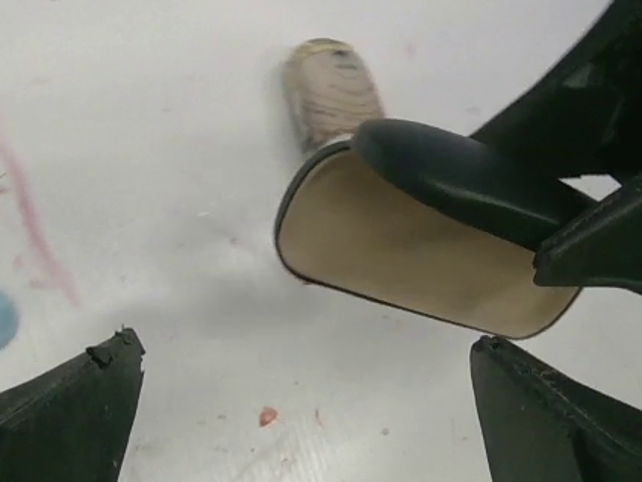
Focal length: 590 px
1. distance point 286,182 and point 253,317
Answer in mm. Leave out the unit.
95
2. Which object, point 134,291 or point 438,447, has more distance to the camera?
point 438,447
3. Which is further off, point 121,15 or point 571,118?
point 121,15
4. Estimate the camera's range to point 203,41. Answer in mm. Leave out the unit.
394
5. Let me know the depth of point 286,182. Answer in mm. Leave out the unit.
397
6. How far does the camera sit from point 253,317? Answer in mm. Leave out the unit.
359
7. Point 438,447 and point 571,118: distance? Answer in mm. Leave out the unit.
259
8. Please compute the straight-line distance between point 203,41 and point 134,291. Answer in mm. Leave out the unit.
173
